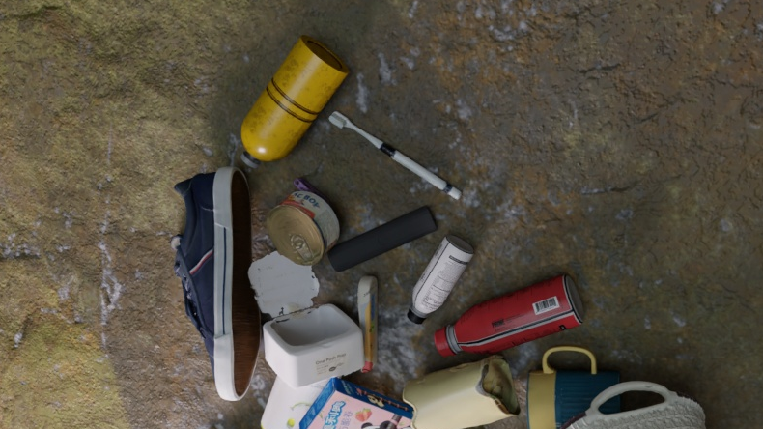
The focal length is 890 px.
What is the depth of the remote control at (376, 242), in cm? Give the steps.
Edges: (329, 262), (434, 216)
Actual span across the line of sight ≈ 14.2 cm
Span in pixels = sqrt((434 - 329)^2 + (262 - 216)^2) = 115 px
Depth = focal length * actual span / span in pixels = 890 * 14.2 / 115 = 109.9 cm
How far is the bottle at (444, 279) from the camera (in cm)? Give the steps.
Edges: (463, 239), (412, 321)
Actual span across the line of sight ≈ 11.8 cm
Span in pixels = sqrt((463 - 412)^2 + (321 - 239)^2) = 97 px
Depth = focal length * actual span / span in pixels = 890 * 11.8 / 97 = 108.3 cm
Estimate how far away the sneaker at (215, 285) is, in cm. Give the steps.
Edges: (206, 173), (227, 401)
Actual span across the line of sight ≈ 29.2 cm
Span in pixels = sqrt((227 - 206)^2 + (401 - 173)^2) = 229 px
Depth = focal length * actual span / span in pixels = 890 * 29.2 / 229 = 113.5 cm
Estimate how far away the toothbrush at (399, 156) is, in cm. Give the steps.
Edges: (330, 115), (461, 197)
Actual span across the line of sight ≈ 18.6 cm
Span in pixels = sqrt((461 - 330)^2 + (197 - 115)^2) = 155 px
Depth = focal length * actual span / span in pixels = 890 * 18.6 / 155 = 106.8 cm
